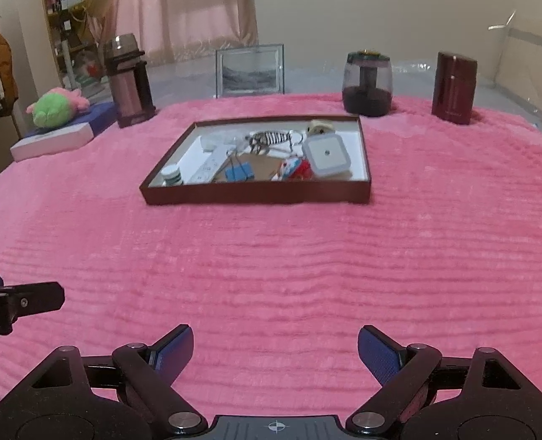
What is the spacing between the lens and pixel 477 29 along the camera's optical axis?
108.1 cm

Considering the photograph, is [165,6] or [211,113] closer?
[211,113]

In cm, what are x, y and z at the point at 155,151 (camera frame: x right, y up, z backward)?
(-25.2, 15.5, -64.2)

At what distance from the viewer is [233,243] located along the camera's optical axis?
0.380m

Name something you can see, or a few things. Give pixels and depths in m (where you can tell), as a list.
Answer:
- pink plush blanket (277,258): 0.353 m
- thermos flask (128,81): 0.771 m
- cluttered bookshelf (63,11)
- green plush toy (52,110): 0.758 m

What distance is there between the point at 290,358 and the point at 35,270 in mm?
402

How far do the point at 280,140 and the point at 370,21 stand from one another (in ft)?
3.565

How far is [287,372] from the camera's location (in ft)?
0.787

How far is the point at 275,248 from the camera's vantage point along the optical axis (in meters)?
0.366

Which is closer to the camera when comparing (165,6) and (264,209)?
(264,209)

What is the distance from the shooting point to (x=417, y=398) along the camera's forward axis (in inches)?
2.49

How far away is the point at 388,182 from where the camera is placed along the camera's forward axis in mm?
457

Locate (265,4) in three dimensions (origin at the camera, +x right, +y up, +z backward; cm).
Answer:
(-2.9, 100.2, -119.5)

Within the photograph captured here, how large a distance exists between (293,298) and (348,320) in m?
0.060

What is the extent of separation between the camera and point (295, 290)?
1.022 ft

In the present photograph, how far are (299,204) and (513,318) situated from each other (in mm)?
307

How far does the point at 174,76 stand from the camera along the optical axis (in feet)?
4.855

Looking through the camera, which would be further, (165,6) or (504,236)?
(165,6)
